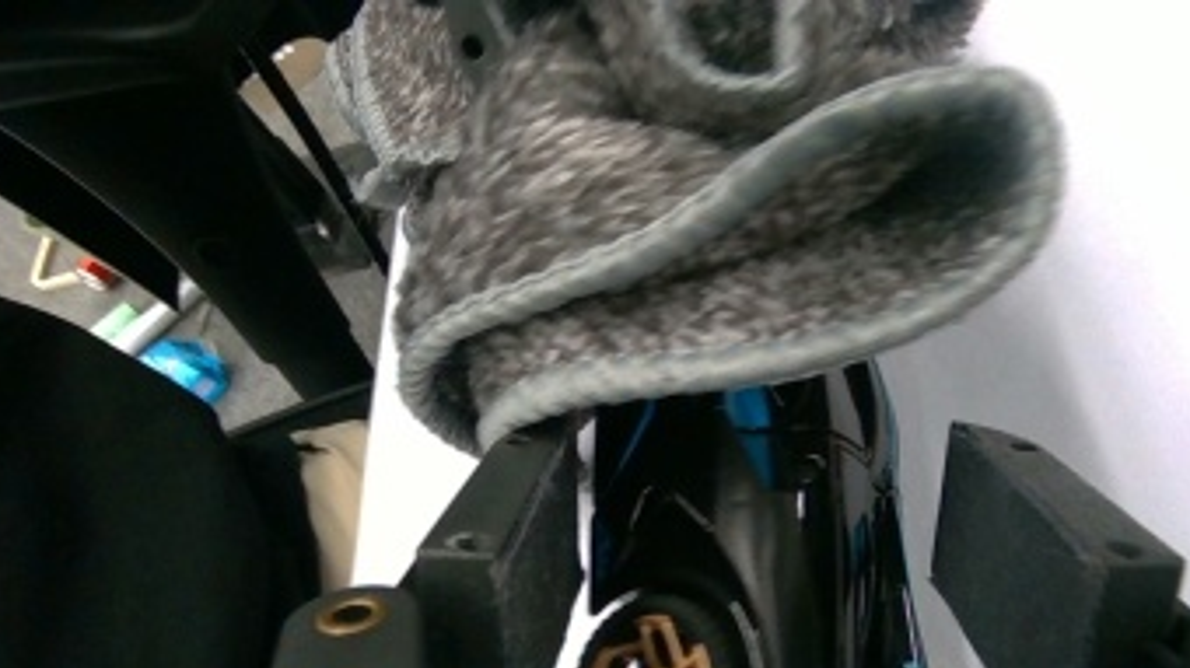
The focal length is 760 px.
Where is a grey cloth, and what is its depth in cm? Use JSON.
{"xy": [743, 187], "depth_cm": 7.5}
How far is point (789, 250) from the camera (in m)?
0.082
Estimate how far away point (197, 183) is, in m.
0.366
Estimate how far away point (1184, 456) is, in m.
0.148
